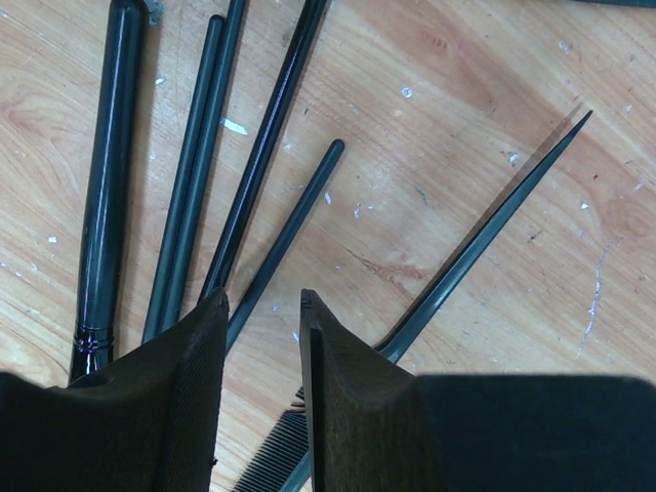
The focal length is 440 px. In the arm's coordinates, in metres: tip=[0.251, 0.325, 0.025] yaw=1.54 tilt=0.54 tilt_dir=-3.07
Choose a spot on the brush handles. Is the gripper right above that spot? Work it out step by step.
Brush handles: pixel (192, 185)
Going straight down, the gripper lands at: (268, 288)
Gap right in the image ≈ -0.024 m
Gap up in the image ≈ 0.038 m
Image right, in the arm's axes = (cos(yaw), sin(yaw)) = (cos(1.54), sin(1.54)) = (0.031, 1.000)
Image up, in the arm's axes = (-sin(yaw), cos(yaw)) = (-1.000, 0.031)
Move = gap right × image right + gap up × image up = -0.024 × (0.031, 1.000) + 0.038 × (-1.000, 0.031) = (-0.039, -0.023) m
New position = tip + move = (0.251, 0.325) + (-0.039, -0.023) = (0.212, 0.302) m
Length of the move = √((-0.039)² + (-0.023)²) = 0.045 m
Lined up (within 0.02 m)? 0.045 ≥ 0.02, so no
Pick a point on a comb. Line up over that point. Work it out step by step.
Comb: pixel (466, 255)
Going straight down, the gripper lands at: (268, 288)
Gap right in the image ≈ 0.068 m
Gap up in the image ≈ 0.014 m
Image right, in the arm's axes = (cos(yaw), sin(yaw)) = (cos(1.54), sin(1.54)) = (0.031, 1.000)
Image up, in the arm's axes = (-sin(yaw), cos(yaw)) = (-1.000, 0.031)
Move = gap right × image right + gap up × image up = 0.068 × (0.031, 1.000) + 0.014 × (-1.000, 0.031) = (-0.012, 0.068) m
New position = tip + move = (0.251, 0.325) + (-0.012, 0.068) = (0.239, 0.393) m
Length of the move = √((-0.012)² + 0.068²) = 0.069 m
Lined up before moving (within 0.02 m)? 0.069 ≥ 0.02, so no
